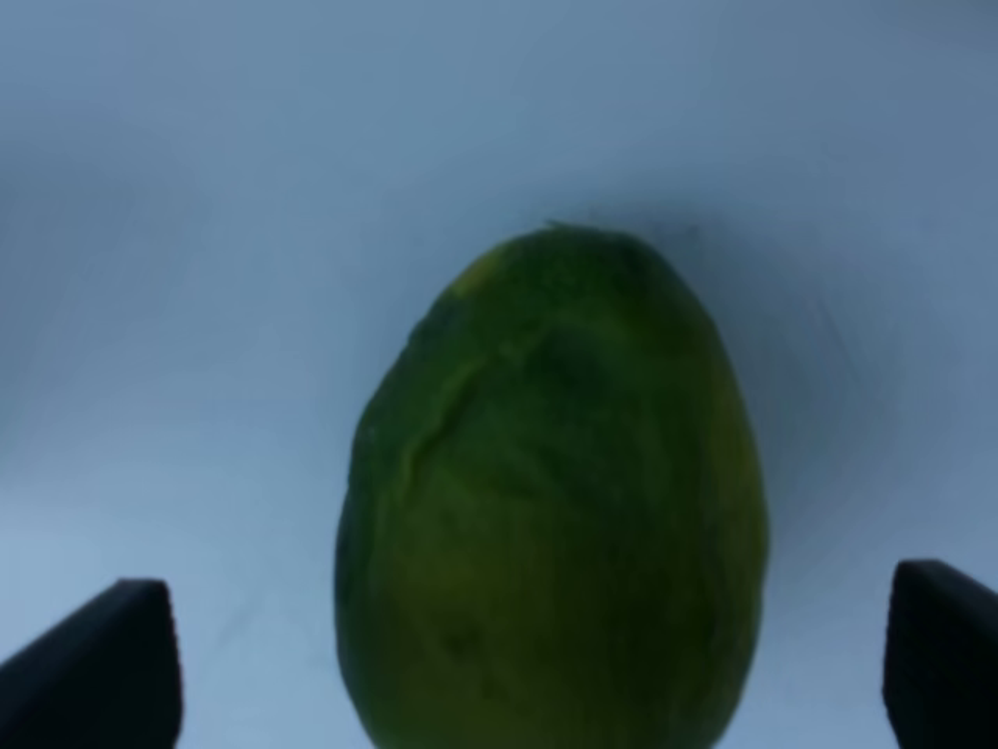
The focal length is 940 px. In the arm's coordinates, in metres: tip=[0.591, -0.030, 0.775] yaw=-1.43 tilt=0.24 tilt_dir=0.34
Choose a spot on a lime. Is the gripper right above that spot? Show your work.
Lime: pixel (552, 501)
Spot straight below the gripper: (532, 622)
Offset right in the picture: about 0.003 m
Offset up in the picture: about 0.015 m
Picture right, in the arm's axes = (cos(yaw), sin(yaw)) = (cos(-1.43), sin(-1.43)) = (0.140, -0.990)
Picture up, in the arm's axes = (-sin(yaw), cos(yaw)) = (0.990, 0.140)
Move = offset right * picture right + offset up * picture up = 0.003 * (0.140, -0.990) + 0.015 * (0.990, 0.140) = (0.015, -0.001) m
Goal = tip + move = (0.591, -0.030) + (0.015, -0.001) = (0.606, -0.031) m
Length of the move = sqrt(0.015^2 + (-0.001)^2) = 0.015 m
Lined up (within 0.02 m)? 0.015 < 0.02, so yes
